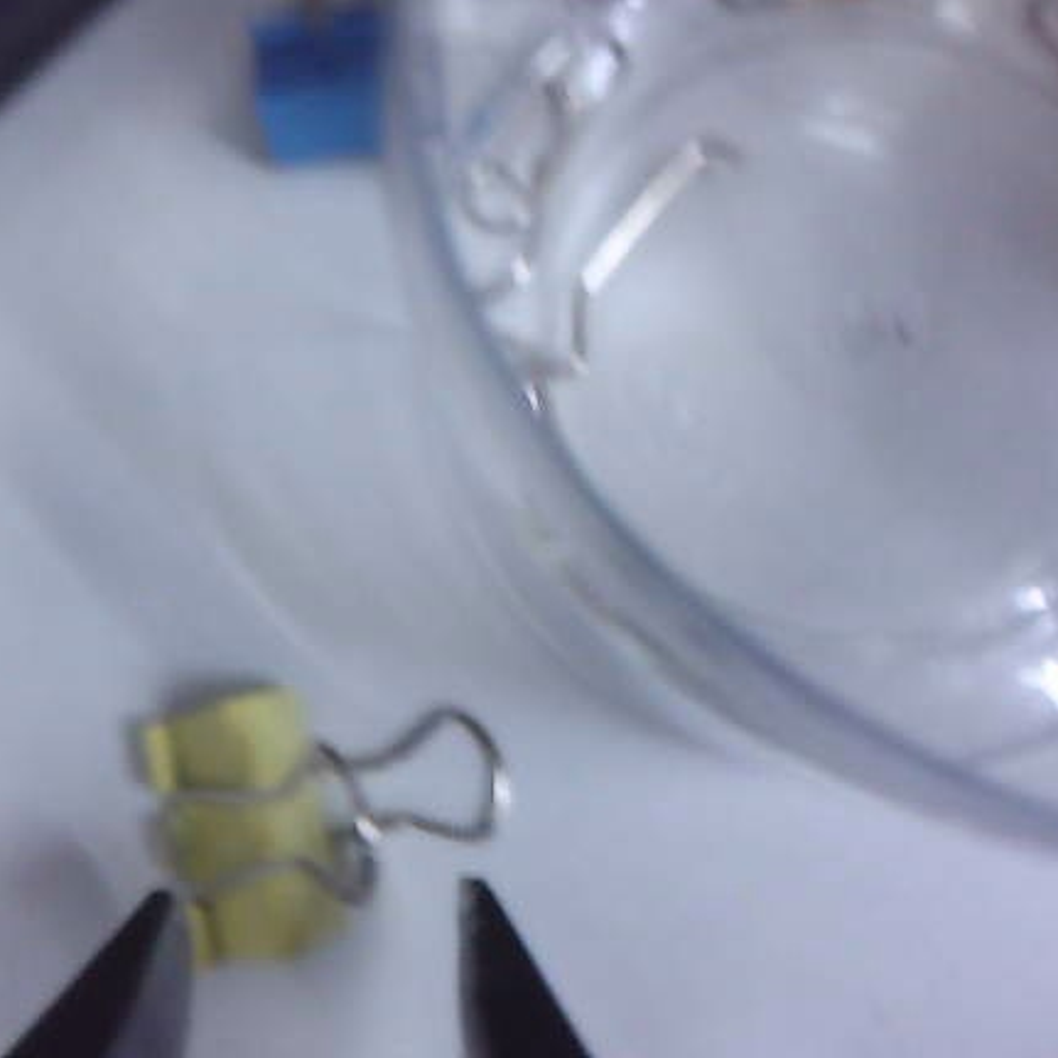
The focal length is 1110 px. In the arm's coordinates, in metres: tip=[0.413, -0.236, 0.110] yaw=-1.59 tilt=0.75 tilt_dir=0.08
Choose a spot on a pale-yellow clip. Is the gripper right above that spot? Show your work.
Pale-yellow clip: pixel (246, 828)
Going straight down, the gripper lands at: (371, 878)
Error right in the image ≈ -0.013 m
Error up in the image ≈ 0.005 m
Image right, in the arm's axes = (cos(yaw), sin(yaw)) = (cos(-1.59), sin(-1.59)) = (-0.019, -1.000)
Image up, in the arm's axes = (-sin(yaw), cos(yaw)) = (1.000, -0.019)
Move = error right × image right + error up × image up = -0.013 × (-0.019, -1.000) + 0.005 × (1.000, -0.019) = (0.005, 0.013) m
Goal = tip + move = (0.413, -0.236) + (0.005, 0.013) = (0.418, -0.223) m
Length of the move = √(0.005² + 0.013²) = 0.014 m
Lined up (within 0.02 m)? 0.014 < 0.02, so yes
